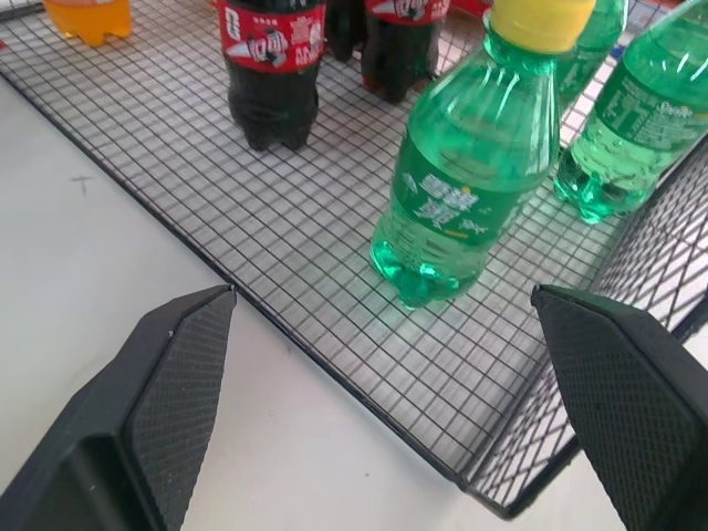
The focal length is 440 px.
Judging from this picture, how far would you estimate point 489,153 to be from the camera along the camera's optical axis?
164mm

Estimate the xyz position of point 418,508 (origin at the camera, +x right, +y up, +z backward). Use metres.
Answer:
(0.031, -0.111, -0.197)

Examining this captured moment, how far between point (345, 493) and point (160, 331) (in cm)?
15.9

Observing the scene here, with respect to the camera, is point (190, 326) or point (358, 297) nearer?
point (190, 326)

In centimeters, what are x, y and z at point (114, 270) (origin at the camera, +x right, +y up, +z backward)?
(-13.3, -0.3, -24.7)

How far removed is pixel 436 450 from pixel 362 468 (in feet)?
0.124

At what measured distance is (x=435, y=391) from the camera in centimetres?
23.1

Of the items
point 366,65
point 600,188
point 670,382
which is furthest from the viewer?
point 366,65

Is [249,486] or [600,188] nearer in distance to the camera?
[249,486]

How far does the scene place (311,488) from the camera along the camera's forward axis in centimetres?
19.5

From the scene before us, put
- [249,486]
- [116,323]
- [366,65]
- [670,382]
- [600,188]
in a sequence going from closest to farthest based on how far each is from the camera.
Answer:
1. [670,382]
2. [249,486]
3. [116,323]
4. [600,188]
5. [366,65]

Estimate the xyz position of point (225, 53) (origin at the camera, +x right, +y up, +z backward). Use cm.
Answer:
(-7.5, 12.7, -26.0)

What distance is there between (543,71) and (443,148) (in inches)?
1.68

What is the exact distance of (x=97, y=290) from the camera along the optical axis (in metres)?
0.238

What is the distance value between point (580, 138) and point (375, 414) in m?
0.223

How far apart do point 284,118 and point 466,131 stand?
160 mm

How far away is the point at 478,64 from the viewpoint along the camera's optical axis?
6.23 inches

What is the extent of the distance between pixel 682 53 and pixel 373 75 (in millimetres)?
206

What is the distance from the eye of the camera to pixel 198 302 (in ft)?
0.260

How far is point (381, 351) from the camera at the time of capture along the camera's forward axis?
0.789ft

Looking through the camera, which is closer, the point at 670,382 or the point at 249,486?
the point at 670,382

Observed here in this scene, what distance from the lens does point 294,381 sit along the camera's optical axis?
224 millimetres

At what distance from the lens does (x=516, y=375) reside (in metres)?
0.243
